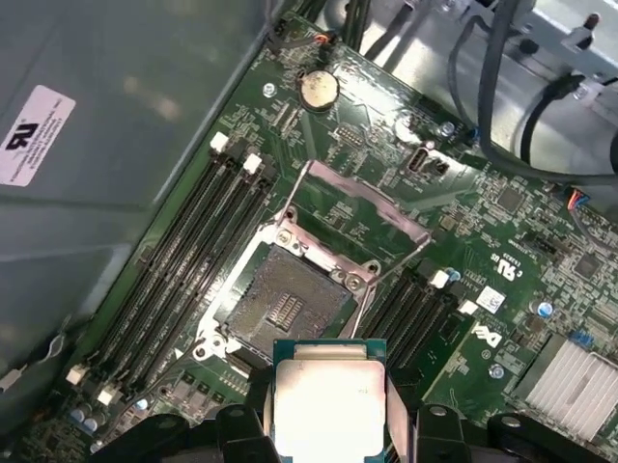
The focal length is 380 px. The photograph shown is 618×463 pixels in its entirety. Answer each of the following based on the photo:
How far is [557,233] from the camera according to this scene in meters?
0.216

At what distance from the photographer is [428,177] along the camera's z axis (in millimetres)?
215

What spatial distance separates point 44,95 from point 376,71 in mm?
165

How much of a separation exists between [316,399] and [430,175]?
0.137 metres

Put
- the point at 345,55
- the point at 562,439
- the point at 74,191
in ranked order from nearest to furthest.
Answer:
1. the point at 562,439
2. the point at 74,191
3. the point at 345,55

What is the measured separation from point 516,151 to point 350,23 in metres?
0.124

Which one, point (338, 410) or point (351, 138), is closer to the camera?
point (338, 410)

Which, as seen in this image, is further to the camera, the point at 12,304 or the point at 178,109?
the point at 178,109

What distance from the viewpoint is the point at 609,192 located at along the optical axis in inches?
8.89

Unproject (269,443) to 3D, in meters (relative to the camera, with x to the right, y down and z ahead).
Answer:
(-0.009, 0.048, 0.088)

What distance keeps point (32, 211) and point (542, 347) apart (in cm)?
25.5

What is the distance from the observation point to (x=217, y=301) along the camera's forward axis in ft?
0.716

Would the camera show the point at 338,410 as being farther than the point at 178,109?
No

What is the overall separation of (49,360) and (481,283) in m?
0.243

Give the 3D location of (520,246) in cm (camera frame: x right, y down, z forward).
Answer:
(12.1, 0.6, 21.6)

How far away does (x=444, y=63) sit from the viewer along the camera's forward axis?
22.6cm

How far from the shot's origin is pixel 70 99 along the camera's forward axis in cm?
11.1

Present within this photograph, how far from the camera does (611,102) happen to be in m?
0.223

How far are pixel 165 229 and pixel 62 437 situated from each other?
0.140 m

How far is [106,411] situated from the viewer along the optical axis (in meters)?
0.223

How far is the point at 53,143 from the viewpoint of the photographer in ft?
0.379

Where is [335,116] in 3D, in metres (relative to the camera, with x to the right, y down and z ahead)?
(0.015, -0.067, 0.214)

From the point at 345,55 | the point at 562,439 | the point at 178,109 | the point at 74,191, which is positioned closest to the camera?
the point at 562,439
